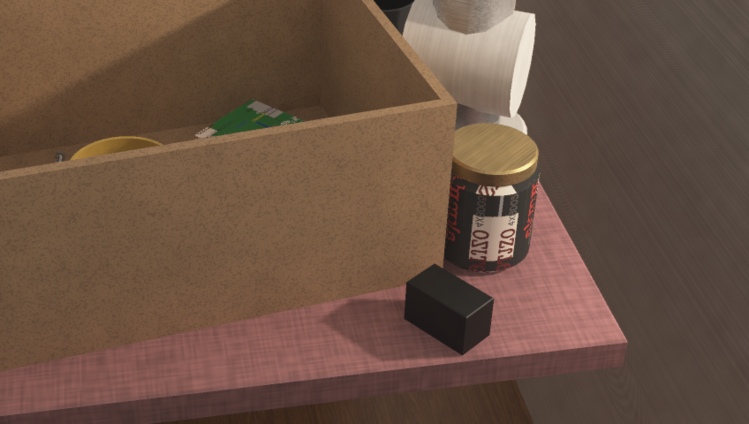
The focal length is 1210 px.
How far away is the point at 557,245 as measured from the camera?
1062 millimetres

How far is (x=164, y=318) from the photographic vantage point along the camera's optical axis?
938 mm

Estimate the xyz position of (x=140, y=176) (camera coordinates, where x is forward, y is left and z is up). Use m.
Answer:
(0.856, 0.165, 0.025)

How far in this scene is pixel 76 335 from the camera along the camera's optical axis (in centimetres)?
91.6

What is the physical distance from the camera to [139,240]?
0.887m

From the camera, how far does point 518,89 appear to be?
110.7cm

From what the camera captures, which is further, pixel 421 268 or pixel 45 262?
pixel 421 268

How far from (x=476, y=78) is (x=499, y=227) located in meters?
0.150

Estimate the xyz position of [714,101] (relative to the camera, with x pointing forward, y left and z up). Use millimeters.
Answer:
(1393, -390, 127)

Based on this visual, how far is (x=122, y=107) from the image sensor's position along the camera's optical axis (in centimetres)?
115.3

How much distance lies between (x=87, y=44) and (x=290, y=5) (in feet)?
0.632

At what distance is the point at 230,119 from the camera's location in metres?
1.146

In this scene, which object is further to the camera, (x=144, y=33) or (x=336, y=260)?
(x=144, y=33)

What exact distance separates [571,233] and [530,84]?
283 millimetres

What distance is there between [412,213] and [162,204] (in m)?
0.205

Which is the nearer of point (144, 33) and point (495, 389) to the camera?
point (144, 33)

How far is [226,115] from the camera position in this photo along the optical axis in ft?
3.778
